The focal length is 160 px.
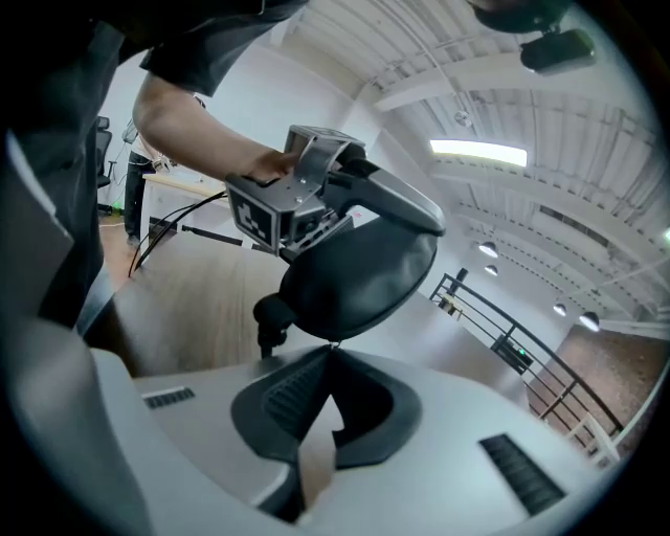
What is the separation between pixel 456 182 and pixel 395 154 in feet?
6.07

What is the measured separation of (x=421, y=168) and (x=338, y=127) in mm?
1955

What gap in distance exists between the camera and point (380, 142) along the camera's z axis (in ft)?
7.43

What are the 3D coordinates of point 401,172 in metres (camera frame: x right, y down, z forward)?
(1.304, -1.806, 2.690)

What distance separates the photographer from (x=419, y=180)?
2939 millimetres

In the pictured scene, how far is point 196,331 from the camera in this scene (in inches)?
6.11

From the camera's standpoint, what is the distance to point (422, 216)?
4.72 inches

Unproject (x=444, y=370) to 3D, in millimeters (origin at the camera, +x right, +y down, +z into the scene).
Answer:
(267, 258, 296)

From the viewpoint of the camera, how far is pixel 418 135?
7.426 feet

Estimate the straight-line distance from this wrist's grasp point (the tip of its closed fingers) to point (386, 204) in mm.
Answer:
116

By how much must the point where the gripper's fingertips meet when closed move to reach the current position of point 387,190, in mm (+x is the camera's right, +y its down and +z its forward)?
(51, -114, 12)

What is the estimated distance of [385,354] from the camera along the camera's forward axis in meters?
0.28

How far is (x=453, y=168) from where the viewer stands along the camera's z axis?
238.9 centimetres

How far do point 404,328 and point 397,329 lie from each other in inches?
1.59

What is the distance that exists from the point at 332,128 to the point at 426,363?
8.899 ft

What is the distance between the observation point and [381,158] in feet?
7.94

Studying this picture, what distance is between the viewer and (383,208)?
0.13 m

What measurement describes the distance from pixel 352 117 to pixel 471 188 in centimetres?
313.9

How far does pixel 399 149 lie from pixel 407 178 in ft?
2.02

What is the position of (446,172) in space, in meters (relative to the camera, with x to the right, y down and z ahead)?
(2.249, -1.860, 2.511)
